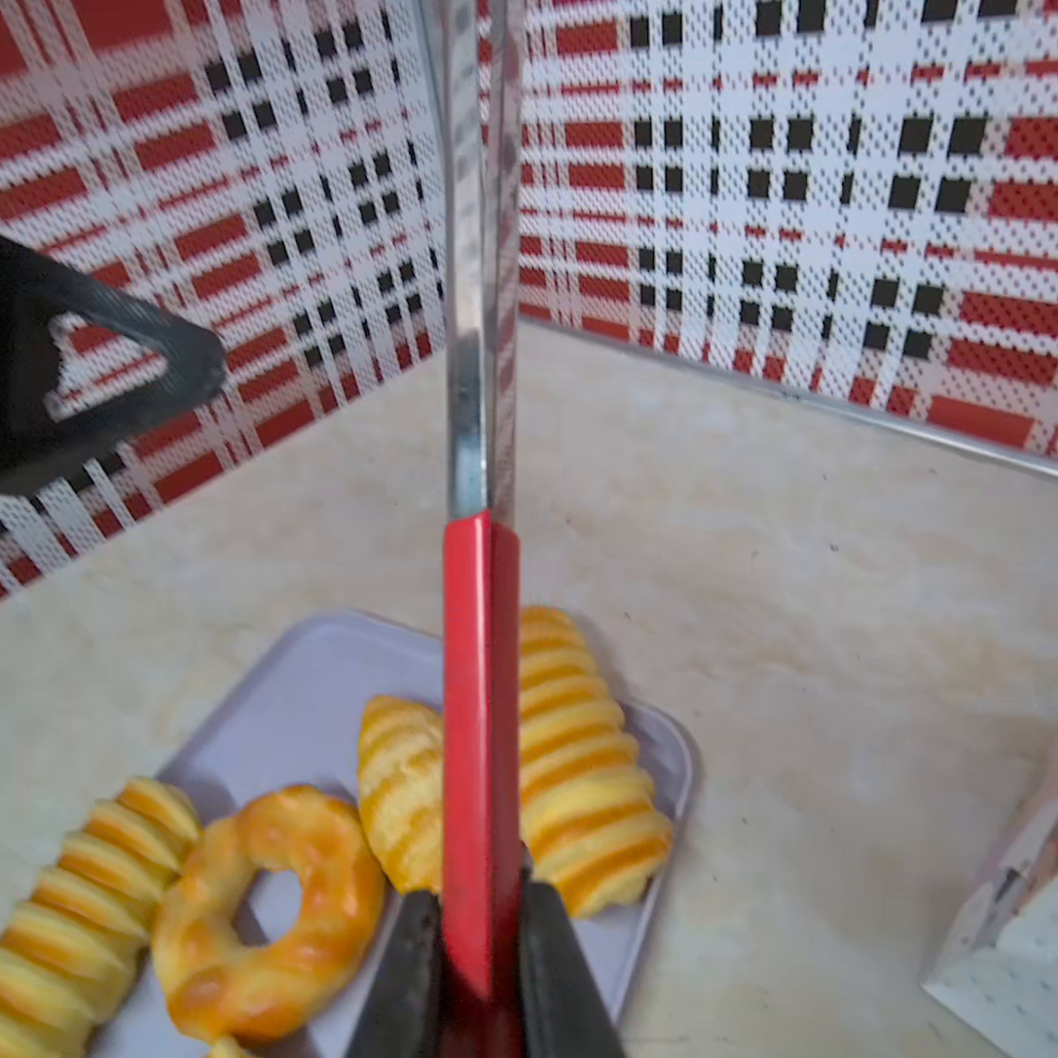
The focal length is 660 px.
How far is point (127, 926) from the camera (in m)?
0.29
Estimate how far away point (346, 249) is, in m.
0.69
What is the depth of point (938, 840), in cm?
28.3
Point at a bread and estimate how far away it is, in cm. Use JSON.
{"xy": [4, 1047], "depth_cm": 25.4}
